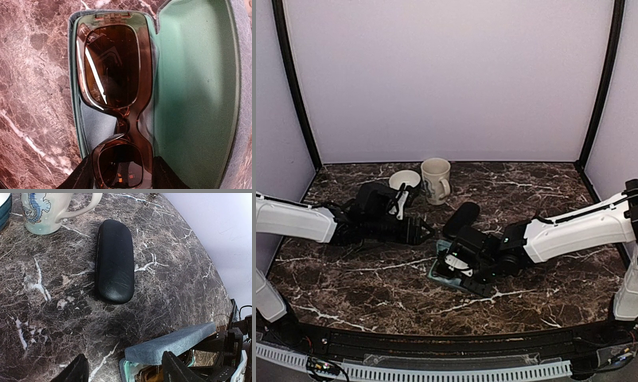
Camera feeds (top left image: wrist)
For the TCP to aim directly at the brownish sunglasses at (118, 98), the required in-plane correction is 0.3 centimetres left and 4.8 centimetres up.
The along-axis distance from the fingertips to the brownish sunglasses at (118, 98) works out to 1.4 centimetres.
